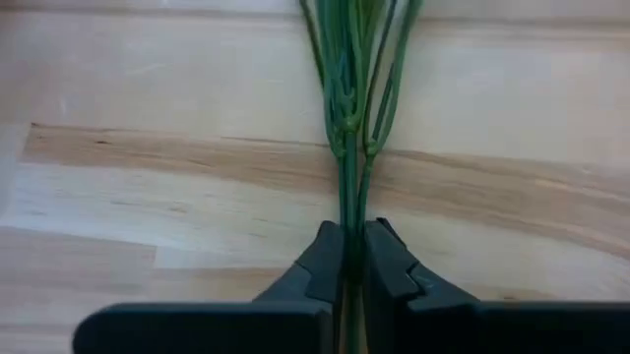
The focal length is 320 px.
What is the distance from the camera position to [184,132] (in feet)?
0.413

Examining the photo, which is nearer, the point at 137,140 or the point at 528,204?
the point at 528,204

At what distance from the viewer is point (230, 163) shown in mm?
121

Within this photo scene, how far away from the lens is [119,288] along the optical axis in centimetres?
11.6

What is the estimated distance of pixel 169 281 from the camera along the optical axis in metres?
0.115

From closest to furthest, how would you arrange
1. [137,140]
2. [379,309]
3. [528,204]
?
[379,309]
[528,204]
[137,140]

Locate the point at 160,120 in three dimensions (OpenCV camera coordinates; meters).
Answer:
(-0.063, -0.024, 0.128)

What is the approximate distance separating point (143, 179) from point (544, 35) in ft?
0.532

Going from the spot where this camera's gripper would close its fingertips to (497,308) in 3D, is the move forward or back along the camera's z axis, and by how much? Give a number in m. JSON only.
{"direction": "back", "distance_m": 0.075}

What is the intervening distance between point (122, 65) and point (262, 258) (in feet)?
0.338

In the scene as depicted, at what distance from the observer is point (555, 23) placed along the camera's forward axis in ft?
0.387

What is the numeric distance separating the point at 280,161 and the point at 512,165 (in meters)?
0.082

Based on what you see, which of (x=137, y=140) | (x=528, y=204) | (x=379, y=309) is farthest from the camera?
(x=137, y=140)

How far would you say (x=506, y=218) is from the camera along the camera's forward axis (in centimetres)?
10.6

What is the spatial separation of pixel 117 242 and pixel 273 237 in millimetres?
60

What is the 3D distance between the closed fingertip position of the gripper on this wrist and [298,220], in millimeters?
18

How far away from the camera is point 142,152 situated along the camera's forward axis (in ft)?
0.414

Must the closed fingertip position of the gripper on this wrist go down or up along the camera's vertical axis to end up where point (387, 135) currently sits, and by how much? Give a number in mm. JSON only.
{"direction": "up", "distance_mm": 35}

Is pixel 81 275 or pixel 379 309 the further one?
pixel 81 275

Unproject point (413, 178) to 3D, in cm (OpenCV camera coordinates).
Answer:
(3.4, -0.1, 11.2)

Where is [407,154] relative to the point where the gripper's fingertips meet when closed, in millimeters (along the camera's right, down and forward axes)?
(22, -28, 5)

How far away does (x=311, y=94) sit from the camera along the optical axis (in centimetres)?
12.3

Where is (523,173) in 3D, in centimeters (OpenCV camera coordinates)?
(7.0, -0.2, 10.8)

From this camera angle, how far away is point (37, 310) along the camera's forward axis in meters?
0.118

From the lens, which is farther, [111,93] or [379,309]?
[111,93]

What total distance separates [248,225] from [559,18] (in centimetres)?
13.9

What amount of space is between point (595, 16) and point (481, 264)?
10.2 cm
